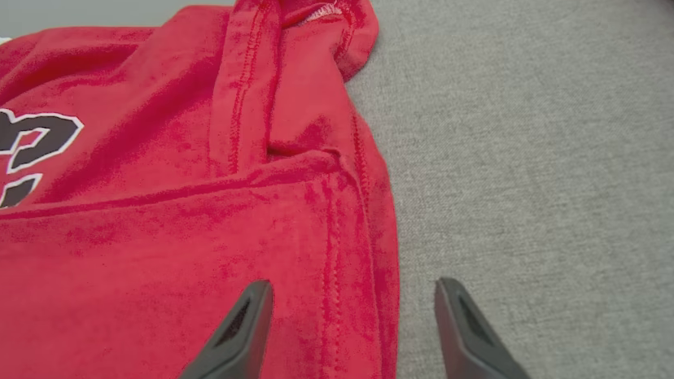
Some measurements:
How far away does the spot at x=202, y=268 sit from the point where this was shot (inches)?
approx. 5.2 in

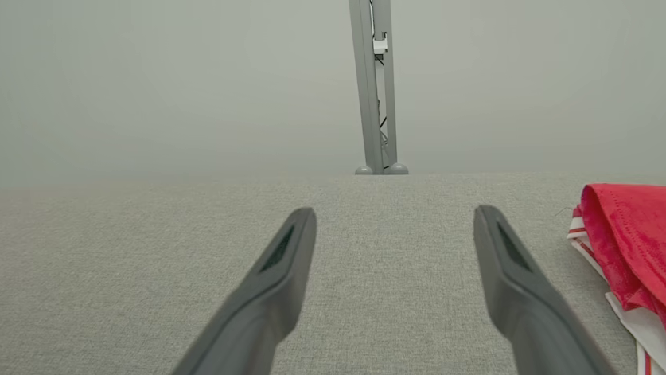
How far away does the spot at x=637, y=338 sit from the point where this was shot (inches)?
approx. 9.3 in

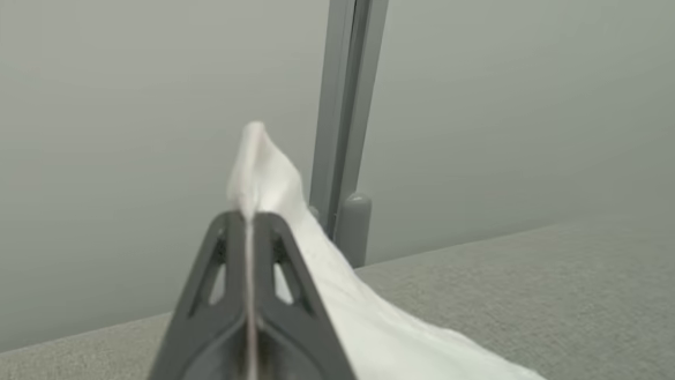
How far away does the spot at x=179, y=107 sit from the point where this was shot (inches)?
approx. 17.2 in

